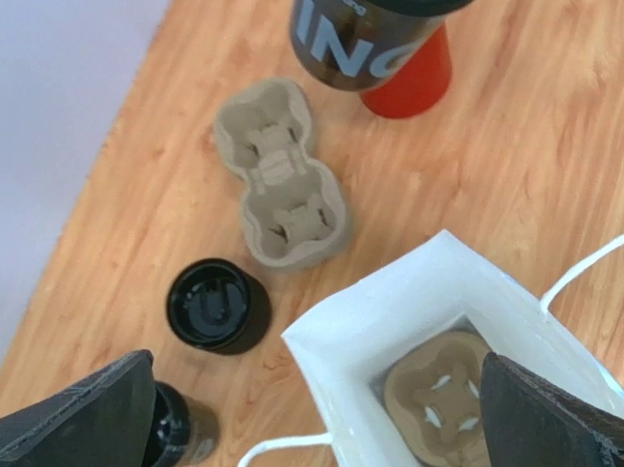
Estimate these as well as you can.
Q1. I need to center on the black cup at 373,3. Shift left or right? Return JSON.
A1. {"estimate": "right"}

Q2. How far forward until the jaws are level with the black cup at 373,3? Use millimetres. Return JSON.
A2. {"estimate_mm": 168}

